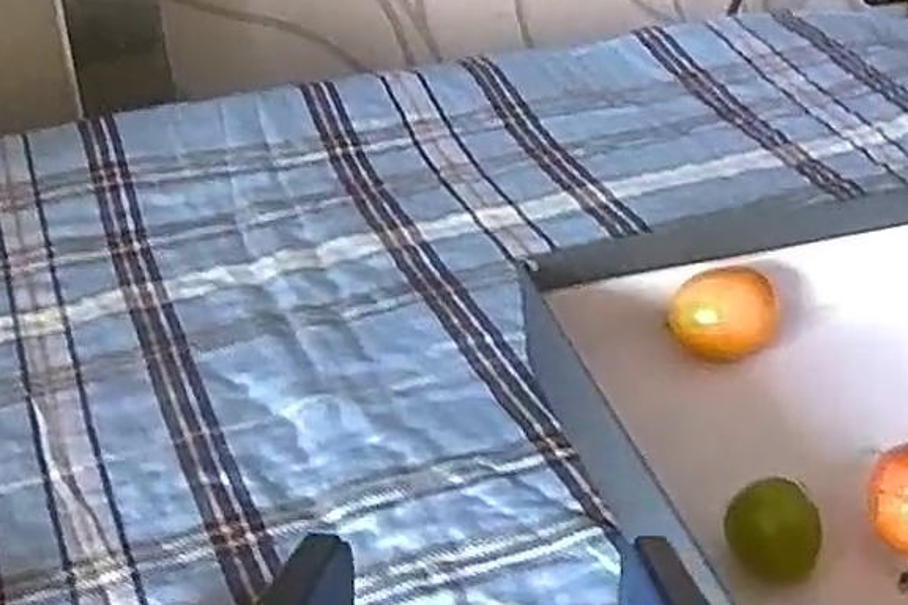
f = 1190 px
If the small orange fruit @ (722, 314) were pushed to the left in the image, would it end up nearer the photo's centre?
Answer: yes
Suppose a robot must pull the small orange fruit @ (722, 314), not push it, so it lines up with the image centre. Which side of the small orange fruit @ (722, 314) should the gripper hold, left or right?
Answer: left
